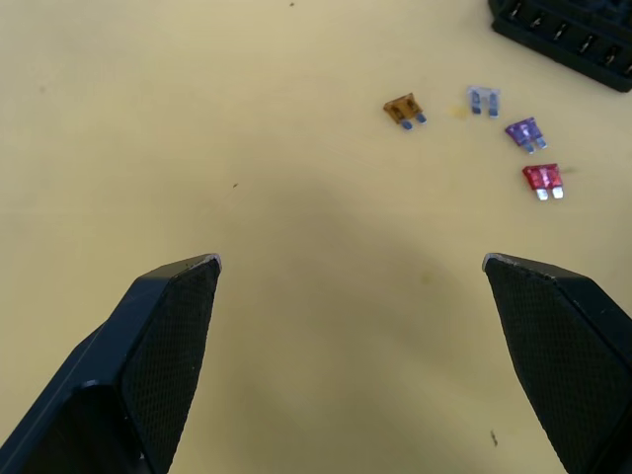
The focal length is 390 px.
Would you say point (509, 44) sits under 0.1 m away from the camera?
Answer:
No
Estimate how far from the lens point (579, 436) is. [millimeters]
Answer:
65 mm
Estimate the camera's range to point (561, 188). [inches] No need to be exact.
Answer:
7 in
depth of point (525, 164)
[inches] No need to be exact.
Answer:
8 in
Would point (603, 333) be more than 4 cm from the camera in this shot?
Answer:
Yes
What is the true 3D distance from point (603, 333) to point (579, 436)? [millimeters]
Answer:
19 mm
